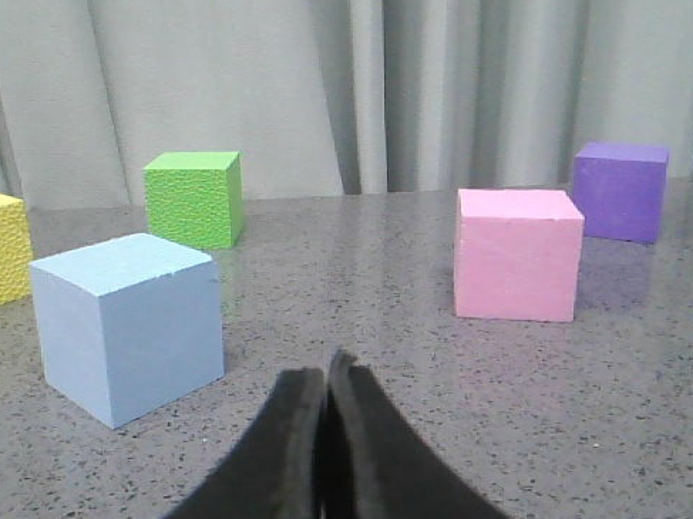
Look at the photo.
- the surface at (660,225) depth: 552mm
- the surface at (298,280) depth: 450mm
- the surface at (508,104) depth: 676mm
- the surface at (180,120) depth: 616mm
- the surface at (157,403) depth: 305mm
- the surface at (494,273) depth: 383mm
